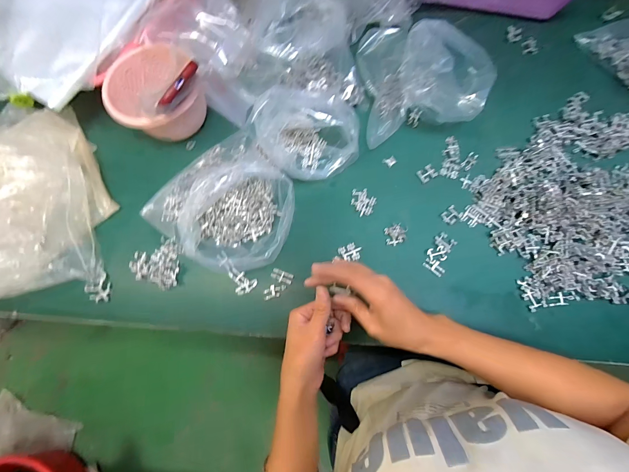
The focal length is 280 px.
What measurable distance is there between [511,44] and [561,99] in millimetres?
135

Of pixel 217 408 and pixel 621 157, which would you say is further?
pixel 217 408

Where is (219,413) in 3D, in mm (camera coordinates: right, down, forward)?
(-363, 681, 1067)

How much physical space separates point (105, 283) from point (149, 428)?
97.5 centimetres

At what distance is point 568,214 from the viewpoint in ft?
1.29

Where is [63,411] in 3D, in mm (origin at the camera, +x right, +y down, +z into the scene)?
(-1000, 700, 1109)

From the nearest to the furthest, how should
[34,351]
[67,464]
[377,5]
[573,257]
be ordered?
[573,257]
[377,5]
[67,464]
[34,351]

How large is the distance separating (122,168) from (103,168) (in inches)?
1.32

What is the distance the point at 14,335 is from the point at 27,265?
1.16 meters

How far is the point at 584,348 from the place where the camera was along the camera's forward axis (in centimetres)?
37.5

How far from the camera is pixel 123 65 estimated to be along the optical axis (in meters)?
0.42

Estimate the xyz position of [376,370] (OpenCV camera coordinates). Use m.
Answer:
(0.108, 0.236, 0.486)

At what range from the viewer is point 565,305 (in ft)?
1.24

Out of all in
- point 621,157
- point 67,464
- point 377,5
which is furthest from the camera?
point 67,464

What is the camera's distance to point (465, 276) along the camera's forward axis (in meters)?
0.40

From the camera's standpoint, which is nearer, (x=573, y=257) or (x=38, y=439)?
(x=573, y=257)

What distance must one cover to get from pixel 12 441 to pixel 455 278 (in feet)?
5.37

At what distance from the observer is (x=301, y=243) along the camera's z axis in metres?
0.42

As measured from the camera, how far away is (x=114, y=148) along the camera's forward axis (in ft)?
1.61

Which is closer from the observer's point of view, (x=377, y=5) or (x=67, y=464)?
(x=377, y=5)

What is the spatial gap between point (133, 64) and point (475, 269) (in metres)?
0.60

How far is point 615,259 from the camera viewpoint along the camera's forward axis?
1.253 ft

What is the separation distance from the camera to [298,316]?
0.32 metres
